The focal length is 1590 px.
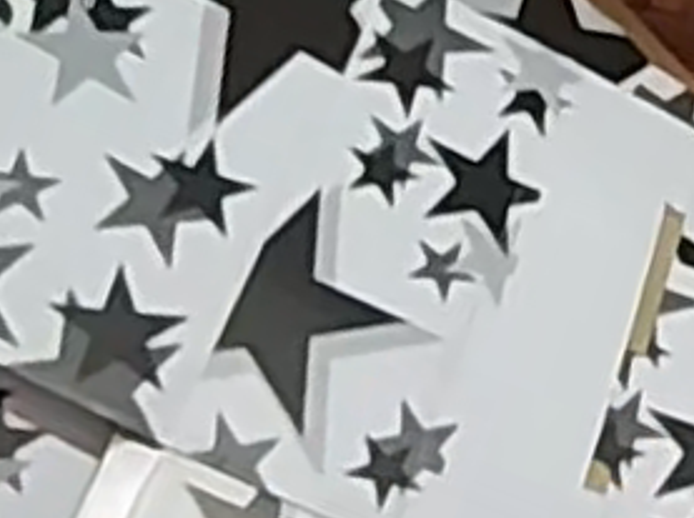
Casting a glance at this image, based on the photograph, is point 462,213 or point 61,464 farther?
point 462,213

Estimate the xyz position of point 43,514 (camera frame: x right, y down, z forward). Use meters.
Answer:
(-0.118, 0.100, 0.651)

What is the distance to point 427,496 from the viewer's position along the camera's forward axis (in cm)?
67.3

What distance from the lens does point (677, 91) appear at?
823mm

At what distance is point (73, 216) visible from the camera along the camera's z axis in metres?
0.673

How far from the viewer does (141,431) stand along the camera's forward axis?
649 mm

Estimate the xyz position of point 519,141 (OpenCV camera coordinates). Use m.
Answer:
(0.083, -0.057, 0.765)

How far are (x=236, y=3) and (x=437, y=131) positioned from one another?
0.110m

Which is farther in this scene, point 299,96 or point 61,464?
point 299,96

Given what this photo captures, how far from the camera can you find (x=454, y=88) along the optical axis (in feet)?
2.511

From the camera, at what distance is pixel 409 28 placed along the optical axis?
77.0 cm

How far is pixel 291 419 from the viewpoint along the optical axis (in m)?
0.672

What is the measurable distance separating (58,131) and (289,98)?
107 millimetres

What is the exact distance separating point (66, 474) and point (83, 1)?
0.679ft

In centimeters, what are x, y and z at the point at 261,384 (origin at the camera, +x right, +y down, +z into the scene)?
(-3.5, 5.2, 67.4)

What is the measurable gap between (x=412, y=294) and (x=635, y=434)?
119 millimetres

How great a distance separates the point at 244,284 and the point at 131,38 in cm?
12.2

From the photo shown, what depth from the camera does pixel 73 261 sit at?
0.665 m

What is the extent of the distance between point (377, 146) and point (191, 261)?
0.358ft

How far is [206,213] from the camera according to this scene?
0.699m
